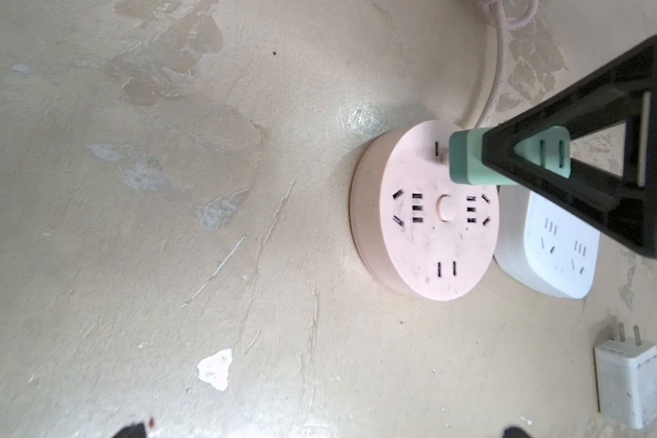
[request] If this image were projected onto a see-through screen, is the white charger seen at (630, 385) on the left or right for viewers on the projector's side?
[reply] Right
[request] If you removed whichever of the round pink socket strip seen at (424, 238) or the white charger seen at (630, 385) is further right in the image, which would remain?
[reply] The round pink socket strip
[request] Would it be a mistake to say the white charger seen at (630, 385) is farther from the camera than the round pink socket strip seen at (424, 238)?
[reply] No
